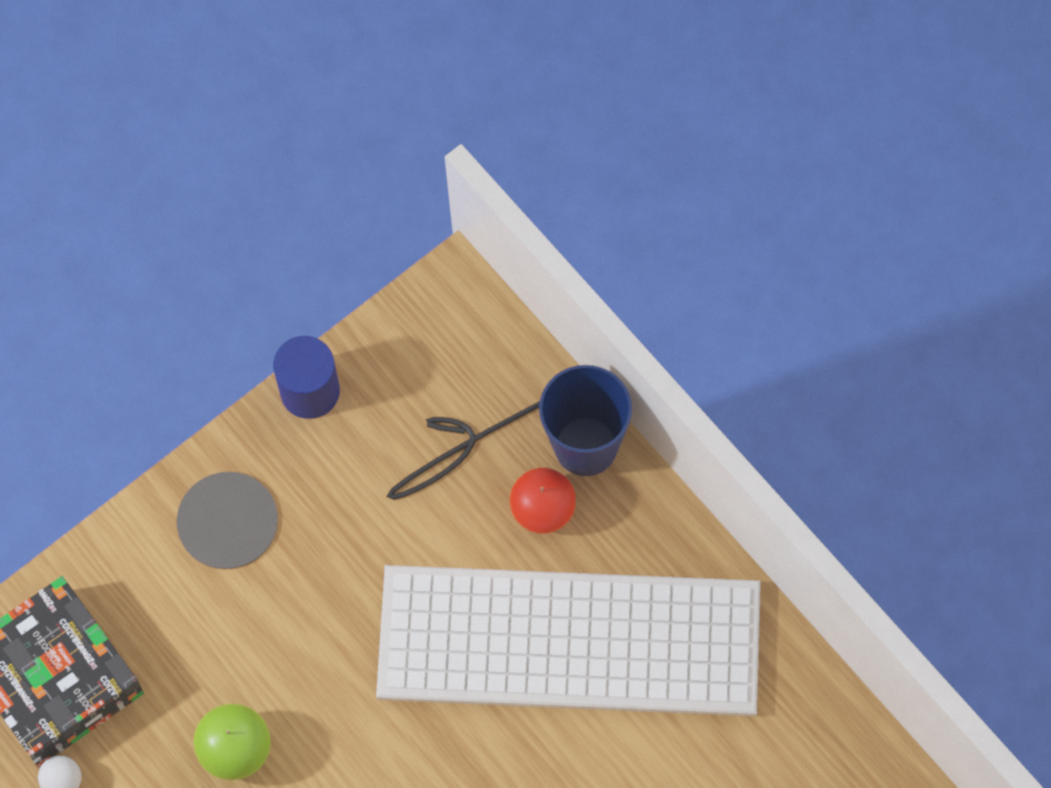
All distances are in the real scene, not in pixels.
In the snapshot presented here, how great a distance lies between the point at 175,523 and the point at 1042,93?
1538 mm

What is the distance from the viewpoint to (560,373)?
327.7 cm

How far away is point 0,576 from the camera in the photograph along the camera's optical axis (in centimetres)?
422.7

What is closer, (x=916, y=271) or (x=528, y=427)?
(x=528, y=427)

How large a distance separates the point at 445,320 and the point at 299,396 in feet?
0.60

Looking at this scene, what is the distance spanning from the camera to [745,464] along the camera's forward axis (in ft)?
10.47

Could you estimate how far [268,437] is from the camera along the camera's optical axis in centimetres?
338.1

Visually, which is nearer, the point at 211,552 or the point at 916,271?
the point at 211,552

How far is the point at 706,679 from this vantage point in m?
3.27

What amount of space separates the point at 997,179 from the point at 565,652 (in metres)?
1.33

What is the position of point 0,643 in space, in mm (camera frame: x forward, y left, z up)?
(3263, 493, -235)

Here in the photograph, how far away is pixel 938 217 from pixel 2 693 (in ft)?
5.19

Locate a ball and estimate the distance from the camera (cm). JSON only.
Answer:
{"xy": [59, 773], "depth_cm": 323.3}

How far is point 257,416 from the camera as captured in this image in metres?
3.39

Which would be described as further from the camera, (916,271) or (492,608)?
(916,271)

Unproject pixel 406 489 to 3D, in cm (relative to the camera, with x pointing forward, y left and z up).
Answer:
(335.5, 11.4, -9.3)

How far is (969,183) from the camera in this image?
14.348ft

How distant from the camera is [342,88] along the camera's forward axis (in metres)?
4.43
